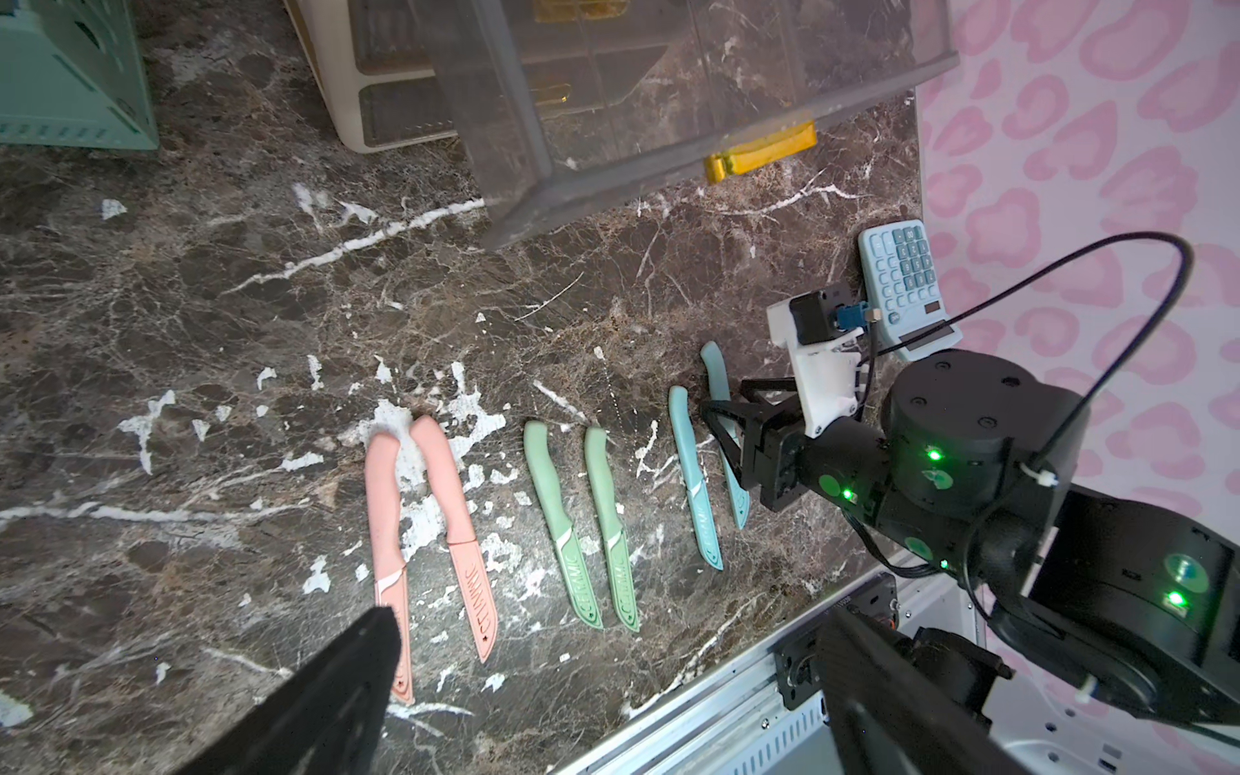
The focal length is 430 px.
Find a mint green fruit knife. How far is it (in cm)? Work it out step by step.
Pixel: (596, 437)
Edges: (592, 427), (629, 627)
Size in pixels = √((629 − 592)² + (627 − 427)²) = 203 px
Physical size ≈ 16.7 cm
Depth = focal length × physical size ÷ size in pixels = 430 × 16.7 ÷ 203 = 35.4 cm
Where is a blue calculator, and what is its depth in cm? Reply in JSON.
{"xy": [898, 265], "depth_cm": 49.6}
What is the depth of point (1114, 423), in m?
0.509
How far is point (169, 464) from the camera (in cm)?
23.5
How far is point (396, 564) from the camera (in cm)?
28.1
